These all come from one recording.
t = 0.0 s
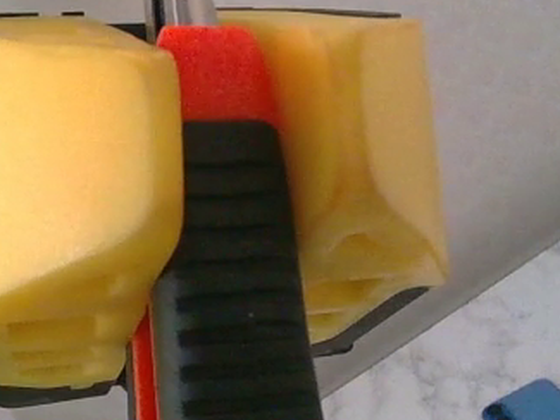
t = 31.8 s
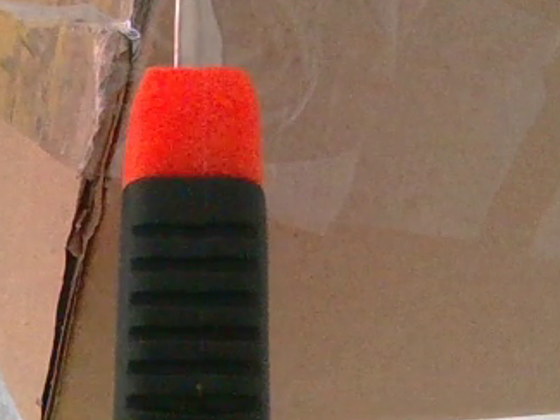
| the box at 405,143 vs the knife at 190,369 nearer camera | the knife |
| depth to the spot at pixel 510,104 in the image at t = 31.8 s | 0.140m |
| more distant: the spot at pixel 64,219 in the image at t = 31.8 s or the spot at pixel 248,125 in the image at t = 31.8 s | the spot at pixel 64,219 in the image at t = 31.8 s |
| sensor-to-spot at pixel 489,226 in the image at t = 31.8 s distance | 0.148m |
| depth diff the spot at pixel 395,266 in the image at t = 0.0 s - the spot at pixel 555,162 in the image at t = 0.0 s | -0.825m |
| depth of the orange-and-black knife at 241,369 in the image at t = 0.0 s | 0.057m |
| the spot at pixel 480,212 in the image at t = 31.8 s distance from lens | 0.145m |
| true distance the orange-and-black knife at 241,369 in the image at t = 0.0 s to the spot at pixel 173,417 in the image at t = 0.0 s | 0.007m |
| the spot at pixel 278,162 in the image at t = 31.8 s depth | 0.109m |
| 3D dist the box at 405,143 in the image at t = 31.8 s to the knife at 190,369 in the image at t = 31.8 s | 0.077m |
